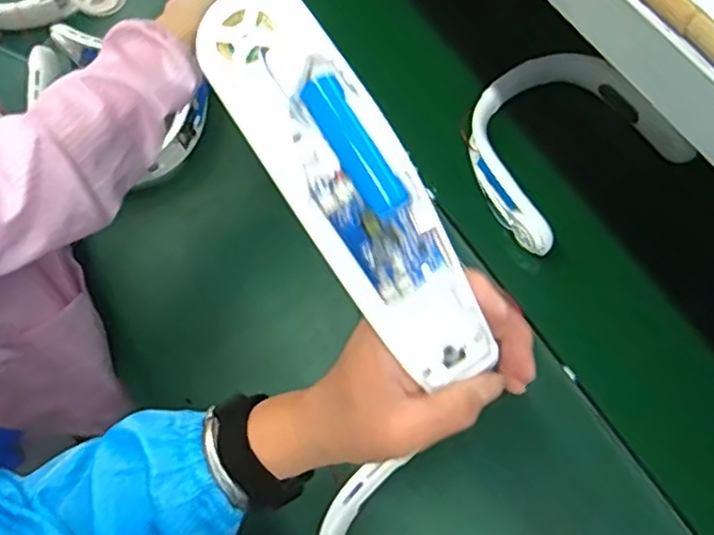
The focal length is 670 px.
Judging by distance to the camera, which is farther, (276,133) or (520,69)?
(520,69)

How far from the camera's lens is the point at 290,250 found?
0.771m

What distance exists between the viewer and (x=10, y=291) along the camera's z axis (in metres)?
0.599

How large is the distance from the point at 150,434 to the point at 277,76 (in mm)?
218

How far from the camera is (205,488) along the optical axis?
1.226ft

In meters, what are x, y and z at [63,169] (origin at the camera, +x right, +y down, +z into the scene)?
(-0.210, -0.070, 0.482)

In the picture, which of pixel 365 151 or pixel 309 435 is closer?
pixel 365 151

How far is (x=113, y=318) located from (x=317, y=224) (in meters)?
0.537

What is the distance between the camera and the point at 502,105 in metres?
0.793

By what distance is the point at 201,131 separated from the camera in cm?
83.4

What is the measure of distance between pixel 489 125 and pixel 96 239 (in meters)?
0.481

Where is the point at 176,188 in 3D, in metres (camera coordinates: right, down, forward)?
(-0.219, -0.096, 0.818)

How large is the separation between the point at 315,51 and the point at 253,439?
211mm

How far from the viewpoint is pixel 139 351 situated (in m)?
0.756

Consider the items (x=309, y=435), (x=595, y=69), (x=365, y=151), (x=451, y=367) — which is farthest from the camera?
(x=595, y=69)

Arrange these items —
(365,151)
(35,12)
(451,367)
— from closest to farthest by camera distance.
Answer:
(365,151), (451,367), (35,12)

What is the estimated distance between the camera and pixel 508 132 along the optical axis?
793 millimetres

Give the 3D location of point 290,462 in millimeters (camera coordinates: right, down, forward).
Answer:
(-37, 108, 374)

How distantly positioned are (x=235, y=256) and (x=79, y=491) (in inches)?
16.25

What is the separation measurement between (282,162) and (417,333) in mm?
98

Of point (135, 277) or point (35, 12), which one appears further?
point (35, 12)

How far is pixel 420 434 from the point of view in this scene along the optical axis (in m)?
0.323

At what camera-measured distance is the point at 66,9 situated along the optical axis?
0.900 metres
